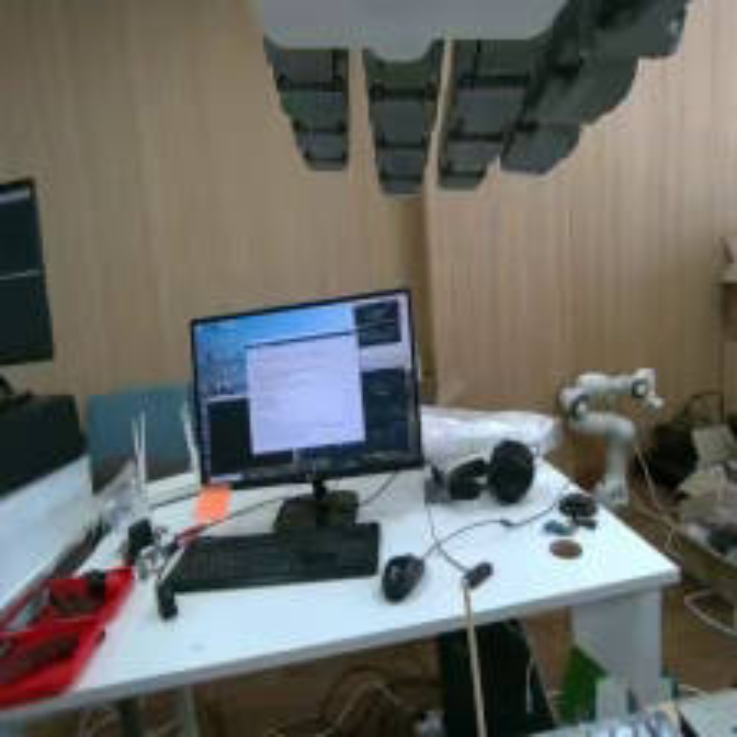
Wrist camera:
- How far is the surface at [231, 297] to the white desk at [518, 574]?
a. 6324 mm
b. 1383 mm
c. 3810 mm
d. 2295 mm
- d.
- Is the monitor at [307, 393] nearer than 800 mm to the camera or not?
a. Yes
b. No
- b.
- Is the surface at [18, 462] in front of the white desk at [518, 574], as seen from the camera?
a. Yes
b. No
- b.
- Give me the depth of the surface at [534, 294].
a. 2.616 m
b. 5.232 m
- a.
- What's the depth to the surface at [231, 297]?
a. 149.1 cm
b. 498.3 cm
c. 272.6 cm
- c.
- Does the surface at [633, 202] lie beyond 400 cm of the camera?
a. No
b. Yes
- a.
